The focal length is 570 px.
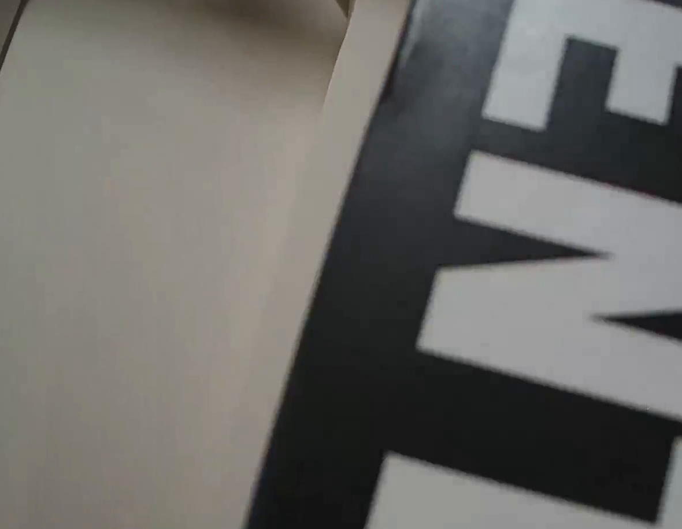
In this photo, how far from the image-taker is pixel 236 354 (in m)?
1.422

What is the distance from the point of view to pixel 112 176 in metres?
1.420

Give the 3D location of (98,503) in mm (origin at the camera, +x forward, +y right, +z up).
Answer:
(1381, -627, -589)

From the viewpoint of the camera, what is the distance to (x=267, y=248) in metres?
1.438

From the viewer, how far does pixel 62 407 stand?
4.548 ft

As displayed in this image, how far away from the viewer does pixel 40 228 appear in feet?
4.599

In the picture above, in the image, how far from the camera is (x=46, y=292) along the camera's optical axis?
1.397m

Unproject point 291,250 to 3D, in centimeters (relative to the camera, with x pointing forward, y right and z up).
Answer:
(125.5, -10.9, 3.2)

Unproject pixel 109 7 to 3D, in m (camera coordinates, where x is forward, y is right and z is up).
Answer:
(1.435, -0.566, 0.629)

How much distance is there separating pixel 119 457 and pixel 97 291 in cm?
41.2

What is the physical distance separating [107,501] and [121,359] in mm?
364

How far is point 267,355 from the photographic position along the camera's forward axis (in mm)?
1239

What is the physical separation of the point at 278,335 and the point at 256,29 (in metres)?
0.763

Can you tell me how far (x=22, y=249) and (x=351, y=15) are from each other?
0.937 metres

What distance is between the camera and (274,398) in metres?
1.248

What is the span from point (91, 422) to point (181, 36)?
962 mm

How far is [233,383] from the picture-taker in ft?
4.651

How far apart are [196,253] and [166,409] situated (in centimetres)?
39.0
